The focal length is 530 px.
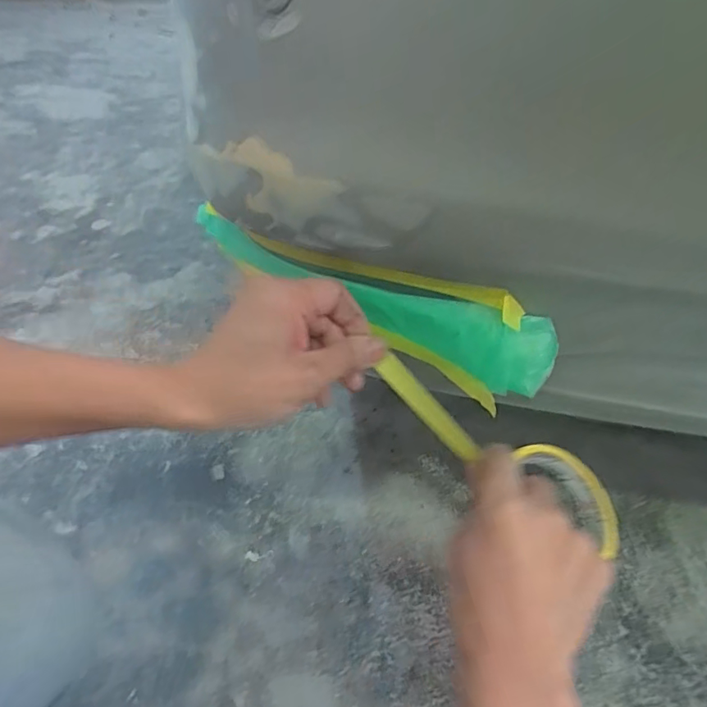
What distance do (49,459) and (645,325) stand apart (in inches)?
32.22

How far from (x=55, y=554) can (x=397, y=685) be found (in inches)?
16.09

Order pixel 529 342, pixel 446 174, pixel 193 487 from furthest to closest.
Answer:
pixel 193 487
pixel 529 342
pixel 446 174

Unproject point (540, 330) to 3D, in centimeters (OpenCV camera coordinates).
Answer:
(11.7, -1.4, 33.4)

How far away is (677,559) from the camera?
27.53 inches

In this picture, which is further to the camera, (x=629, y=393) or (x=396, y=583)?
(x=396, y=583)

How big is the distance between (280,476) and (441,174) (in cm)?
58.0

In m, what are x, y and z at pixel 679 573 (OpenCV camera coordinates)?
(0.438, 0.296, 0.682)

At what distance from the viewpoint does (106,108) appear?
86.27 inches

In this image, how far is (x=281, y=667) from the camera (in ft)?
1.838

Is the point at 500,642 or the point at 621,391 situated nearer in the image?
the point at 500,642

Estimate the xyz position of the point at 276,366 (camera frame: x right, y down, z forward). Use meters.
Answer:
(-0.044, 0.008, 0.301)

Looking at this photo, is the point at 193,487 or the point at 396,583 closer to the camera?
the point at 396,583

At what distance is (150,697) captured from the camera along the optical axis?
1.748ft

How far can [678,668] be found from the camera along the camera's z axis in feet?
1.903

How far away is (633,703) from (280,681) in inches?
15.40

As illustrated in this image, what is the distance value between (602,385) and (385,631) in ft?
1.298

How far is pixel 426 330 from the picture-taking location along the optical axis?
36.2cm

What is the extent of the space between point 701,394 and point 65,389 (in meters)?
0.405

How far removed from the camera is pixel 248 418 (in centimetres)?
31.2

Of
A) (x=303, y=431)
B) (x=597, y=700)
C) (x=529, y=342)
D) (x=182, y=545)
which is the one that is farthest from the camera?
(x=303, y=431)

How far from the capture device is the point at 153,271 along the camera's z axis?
4.104 feet

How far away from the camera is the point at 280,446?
0.828 meters
